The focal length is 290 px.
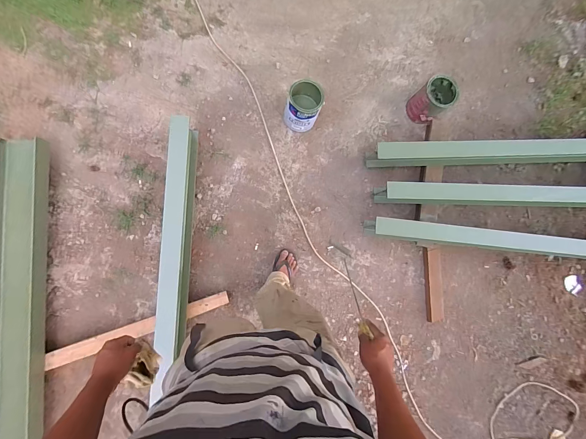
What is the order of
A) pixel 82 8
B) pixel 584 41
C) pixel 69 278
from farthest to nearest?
pixel 584 41 → pixel 82 8 → pixel 69 278

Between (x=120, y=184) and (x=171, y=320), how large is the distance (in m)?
0.70

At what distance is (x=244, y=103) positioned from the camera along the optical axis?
146.4 centimetres

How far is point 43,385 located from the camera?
116.7 centimetres

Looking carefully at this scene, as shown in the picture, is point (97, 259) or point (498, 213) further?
point (498, 213)

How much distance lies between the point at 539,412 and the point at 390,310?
1.00 meters

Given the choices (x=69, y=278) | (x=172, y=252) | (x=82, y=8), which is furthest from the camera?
(x=82, y=8)

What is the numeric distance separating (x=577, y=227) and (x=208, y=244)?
2.01 meters

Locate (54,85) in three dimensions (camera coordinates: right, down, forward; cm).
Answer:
(-115.3, -65.1, 139.1)

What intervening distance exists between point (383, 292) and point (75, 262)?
1.44 meters

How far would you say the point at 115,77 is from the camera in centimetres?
142.2

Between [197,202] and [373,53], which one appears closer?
[197,202]

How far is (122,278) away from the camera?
50.96 inches

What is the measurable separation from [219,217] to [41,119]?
958 mm

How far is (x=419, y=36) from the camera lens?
1624 millimetres

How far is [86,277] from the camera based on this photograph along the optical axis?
1285mm

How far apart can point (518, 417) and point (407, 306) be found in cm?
84.8

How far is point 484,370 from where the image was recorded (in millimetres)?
1475

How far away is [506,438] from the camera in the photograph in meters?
1.49

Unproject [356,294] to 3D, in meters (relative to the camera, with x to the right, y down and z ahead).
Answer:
(0.311, 0.367, 1.404)

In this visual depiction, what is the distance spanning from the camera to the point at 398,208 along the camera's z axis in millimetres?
1472

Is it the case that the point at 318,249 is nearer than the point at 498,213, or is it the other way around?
the point at 318,249

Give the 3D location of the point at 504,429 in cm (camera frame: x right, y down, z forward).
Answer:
(110.0, 109.3, 149.4)
